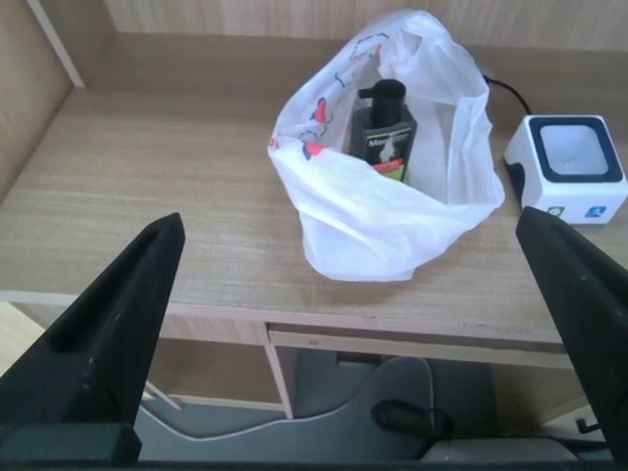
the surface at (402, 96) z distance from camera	40.3 cm.
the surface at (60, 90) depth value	59.1 cm.
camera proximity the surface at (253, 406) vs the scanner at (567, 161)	The scanner at (567, 161).
